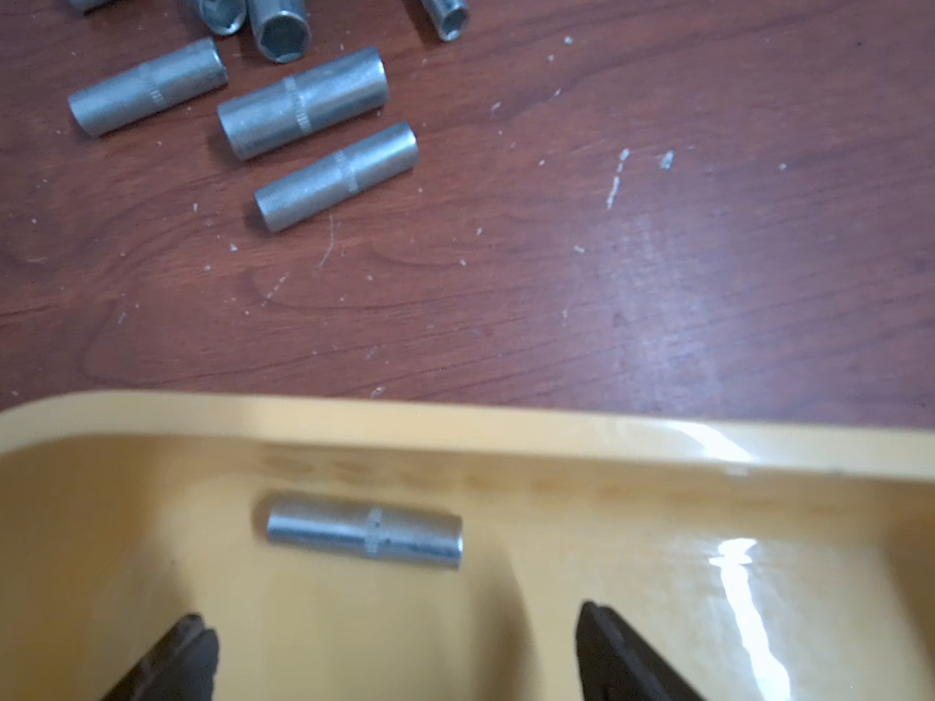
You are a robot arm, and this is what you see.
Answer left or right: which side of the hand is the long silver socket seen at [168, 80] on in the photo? Left
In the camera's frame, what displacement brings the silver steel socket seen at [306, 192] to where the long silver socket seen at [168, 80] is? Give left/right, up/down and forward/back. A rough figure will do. Left: 4cm, then up: 3cm, then forward: 1cm
